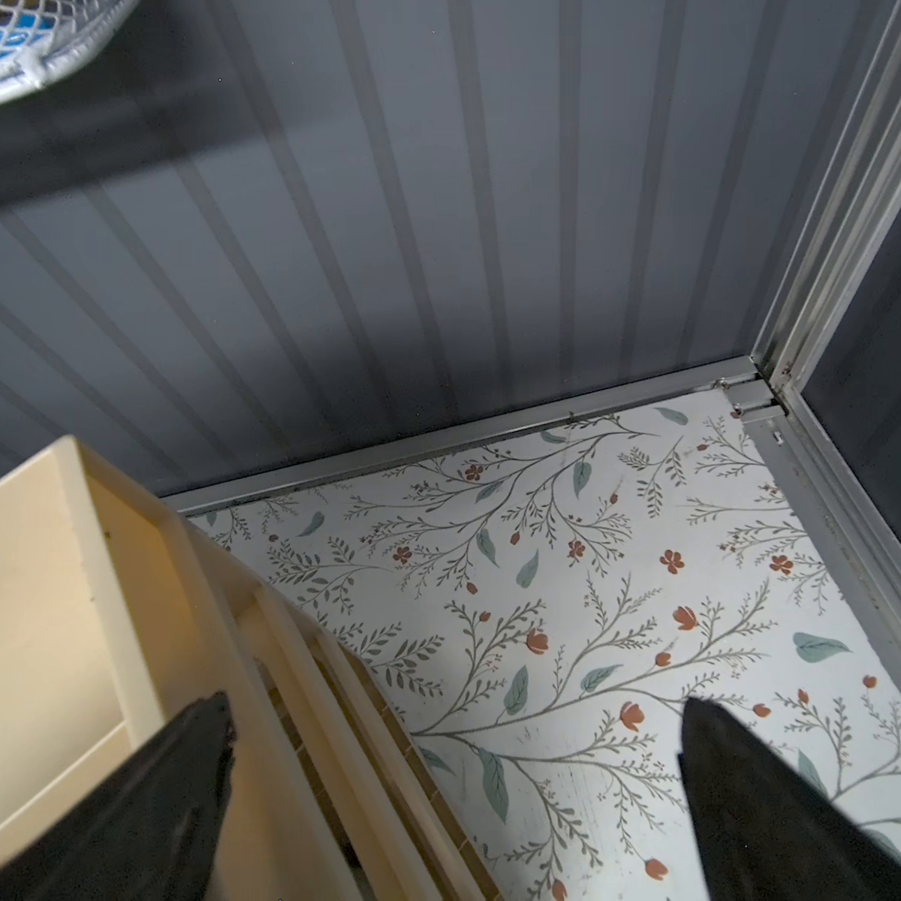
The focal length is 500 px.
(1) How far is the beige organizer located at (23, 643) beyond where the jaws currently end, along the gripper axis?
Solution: roughly 5.9 centimeters
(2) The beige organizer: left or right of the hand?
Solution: left
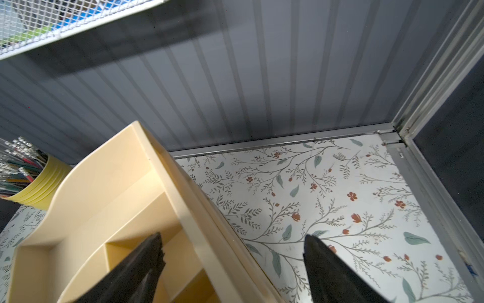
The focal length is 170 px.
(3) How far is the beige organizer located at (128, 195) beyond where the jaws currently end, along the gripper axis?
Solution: roughly 8.2 centimeters
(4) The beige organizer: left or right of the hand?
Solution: left
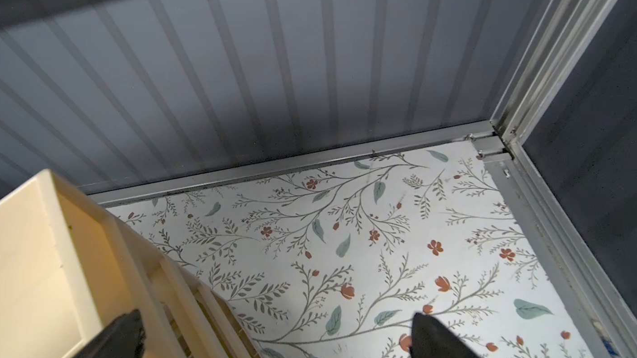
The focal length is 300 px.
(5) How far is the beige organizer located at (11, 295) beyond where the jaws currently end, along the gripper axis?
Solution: roughly 5.9 centimeters
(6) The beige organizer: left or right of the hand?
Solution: left
